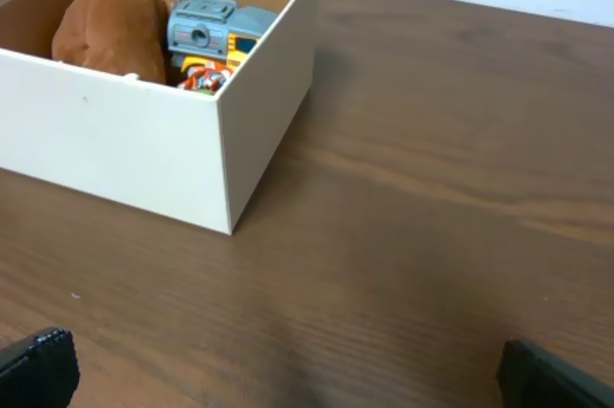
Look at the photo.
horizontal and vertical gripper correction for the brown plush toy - left 12.1 centimeters; up 4.9 centimeters
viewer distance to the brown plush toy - 31.0 centimeters
